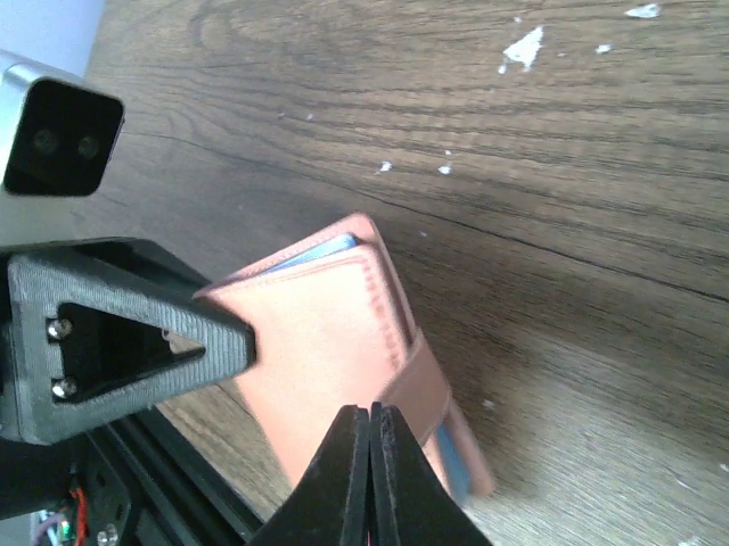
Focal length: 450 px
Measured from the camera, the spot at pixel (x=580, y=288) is 15.9 centimeters away.
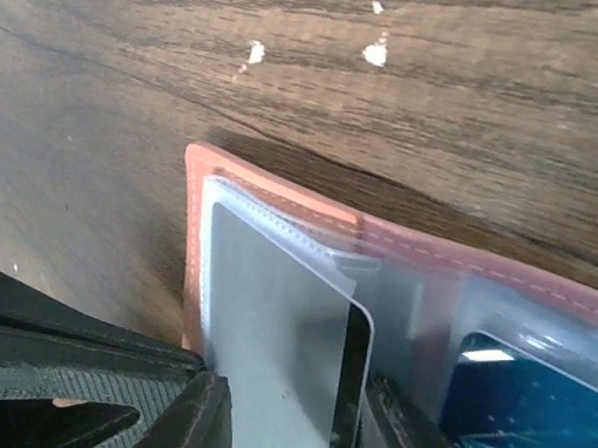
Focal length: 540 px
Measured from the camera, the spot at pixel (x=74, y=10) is 18.0 centimeters away.
